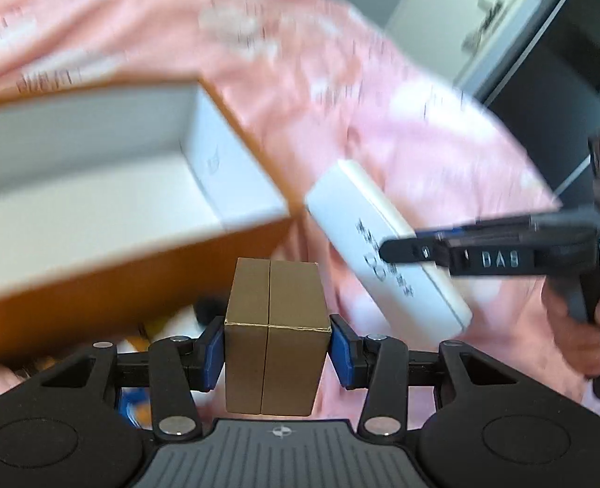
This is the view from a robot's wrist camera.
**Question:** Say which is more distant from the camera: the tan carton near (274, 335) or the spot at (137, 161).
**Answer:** The more distant is the spot at (137, 161).

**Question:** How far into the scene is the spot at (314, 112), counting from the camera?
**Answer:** Looks like 61 cm.

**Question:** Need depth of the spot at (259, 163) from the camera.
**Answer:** Around 30 cm.

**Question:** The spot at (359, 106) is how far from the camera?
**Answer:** It's 62 cm away.

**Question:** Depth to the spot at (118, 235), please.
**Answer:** Roughly 30 cm.

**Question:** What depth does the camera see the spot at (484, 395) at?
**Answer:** Close to 7 cm.

